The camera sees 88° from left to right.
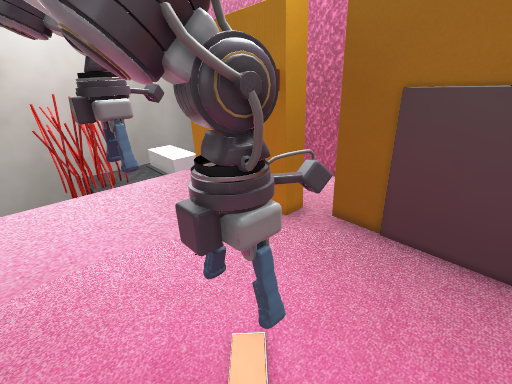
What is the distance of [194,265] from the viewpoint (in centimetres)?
59.2

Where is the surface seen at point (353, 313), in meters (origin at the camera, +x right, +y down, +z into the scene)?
(0.167, 0.208, 0.453)

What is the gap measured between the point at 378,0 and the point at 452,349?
2.076 ft

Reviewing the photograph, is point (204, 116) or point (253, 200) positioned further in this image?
point (253, 200)

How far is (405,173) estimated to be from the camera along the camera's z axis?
0.581m

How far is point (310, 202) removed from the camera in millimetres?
868

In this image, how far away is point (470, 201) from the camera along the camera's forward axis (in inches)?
19.89

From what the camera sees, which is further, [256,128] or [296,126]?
[296,126]

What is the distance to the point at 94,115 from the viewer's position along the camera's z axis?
1.220 ft

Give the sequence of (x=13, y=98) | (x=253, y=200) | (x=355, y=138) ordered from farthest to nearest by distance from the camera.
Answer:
(x=13, y=98) → (x=355, y=138) → (x=253, y=200)

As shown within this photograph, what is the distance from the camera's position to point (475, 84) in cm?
45.7

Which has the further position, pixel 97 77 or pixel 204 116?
pixel 97 77

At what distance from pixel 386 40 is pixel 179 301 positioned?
2.163ft

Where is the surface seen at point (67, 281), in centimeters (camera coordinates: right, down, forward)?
(-40.0, 19.0, 56.1)

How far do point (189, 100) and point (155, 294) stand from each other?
0.459 m

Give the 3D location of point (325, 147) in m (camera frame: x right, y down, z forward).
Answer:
(0.283, -0.181, 1.078)

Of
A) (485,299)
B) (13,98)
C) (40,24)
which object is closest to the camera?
(40,24)

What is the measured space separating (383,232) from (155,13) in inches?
26.43

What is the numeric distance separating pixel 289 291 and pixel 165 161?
149.1cm

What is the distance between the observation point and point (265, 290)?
0.691ft

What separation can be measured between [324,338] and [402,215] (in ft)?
1.156

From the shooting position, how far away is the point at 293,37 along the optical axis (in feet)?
2.051

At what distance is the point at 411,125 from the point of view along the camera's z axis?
0.545 meters
